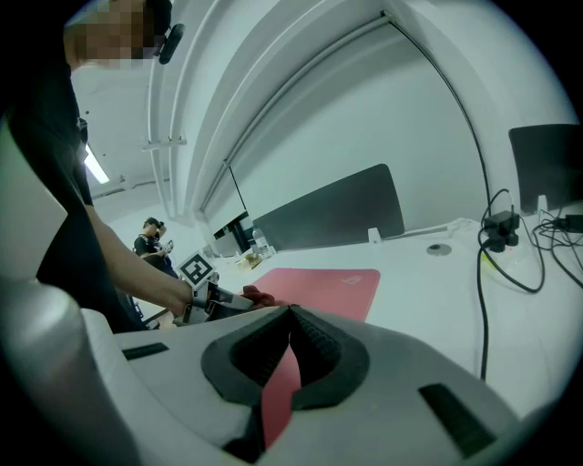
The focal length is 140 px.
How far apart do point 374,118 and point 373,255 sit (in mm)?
636

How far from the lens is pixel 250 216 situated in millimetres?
1435

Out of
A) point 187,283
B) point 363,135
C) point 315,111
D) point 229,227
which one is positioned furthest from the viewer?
point 229,227

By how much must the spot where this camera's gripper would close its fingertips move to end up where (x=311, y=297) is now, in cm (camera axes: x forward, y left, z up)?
(21.4, -5.7, -9.9)

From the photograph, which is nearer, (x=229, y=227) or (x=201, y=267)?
(x=201, y=267)

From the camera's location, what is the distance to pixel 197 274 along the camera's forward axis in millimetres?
248

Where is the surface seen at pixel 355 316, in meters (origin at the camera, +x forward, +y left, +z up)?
(0.211, -0.115, -0.143)

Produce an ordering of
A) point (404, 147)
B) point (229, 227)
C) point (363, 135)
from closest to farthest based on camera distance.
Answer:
1. point (404, 147)
2. point (363, 135)
3. point (229, 227)

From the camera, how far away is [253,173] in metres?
1.164

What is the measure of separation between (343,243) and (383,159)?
1.478 ft

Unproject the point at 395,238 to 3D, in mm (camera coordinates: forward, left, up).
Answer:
(405, -359, -8)

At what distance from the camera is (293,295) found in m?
0.359

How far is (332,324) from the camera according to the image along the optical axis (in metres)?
0.073

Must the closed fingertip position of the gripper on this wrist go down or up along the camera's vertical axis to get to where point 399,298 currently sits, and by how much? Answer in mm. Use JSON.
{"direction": "down", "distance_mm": 62}

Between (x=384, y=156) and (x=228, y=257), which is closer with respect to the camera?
(x=384, y=156)

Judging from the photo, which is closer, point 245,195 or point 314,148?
point 314,148

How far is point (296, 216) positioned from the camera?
64.1 centimetres

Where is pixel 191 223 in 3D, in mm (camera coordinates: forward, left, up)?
(2857, 2344, 290)

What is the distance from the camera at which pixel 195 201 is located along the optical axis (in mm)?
2185

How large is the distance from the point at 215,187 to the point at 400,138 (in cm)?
208.4

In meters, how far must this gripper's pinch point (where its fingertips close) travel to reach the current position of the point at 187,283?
0.249

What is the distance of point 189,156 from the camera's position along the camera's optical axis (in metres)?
1.330

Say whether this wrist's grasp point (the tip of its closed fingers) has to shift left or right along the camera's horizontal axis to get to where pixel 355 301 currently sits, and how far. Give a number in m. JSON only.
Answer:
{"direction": "right", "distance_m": 0.137}

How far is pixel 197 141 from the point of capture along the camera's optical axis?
1089 millimetres

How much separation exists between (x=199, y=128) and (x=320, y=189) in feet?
4.444

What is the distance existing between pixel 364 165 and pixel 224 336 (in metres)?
0.789

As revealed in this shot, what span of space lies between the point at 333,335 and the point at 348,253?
1.453 feet
